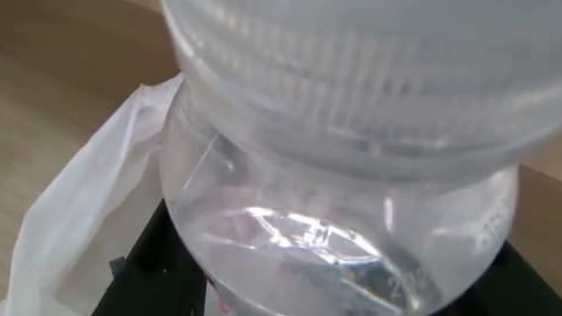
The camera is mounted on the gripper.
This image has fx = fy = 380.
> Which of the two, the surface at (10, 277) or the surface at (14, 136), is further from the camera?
surface at (14, 136)
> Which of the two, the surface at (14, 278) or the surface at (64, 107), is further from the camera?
surface at (64, 107)
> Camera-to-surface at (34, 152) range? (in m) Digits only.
0.350
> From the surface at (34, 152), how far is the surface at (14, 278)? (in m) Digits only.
0.118
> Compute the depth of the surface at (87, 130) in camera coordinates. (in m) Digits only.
0.370
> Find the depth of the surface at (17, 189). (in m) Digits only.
0.331
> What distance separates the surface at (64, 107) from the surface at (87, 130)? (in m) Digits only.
0.039
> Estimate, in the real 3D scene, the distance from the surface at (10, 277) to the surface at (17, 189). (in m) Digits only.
0.079
